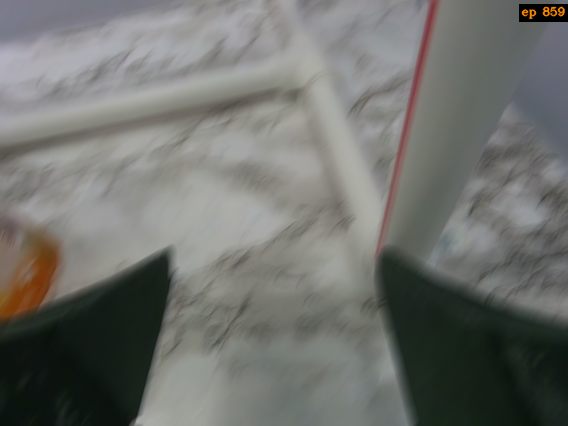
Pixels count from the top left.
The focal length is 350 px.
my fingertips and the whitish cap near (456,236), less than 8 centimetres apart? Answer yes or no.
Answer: No
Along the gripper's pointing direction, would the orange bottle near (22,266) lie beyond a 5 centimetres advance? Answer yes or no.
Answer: No
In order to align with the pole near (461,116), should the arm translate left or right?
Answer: Right
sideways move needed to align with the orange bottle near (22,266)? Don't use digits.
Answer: Left: fifteen centimetres
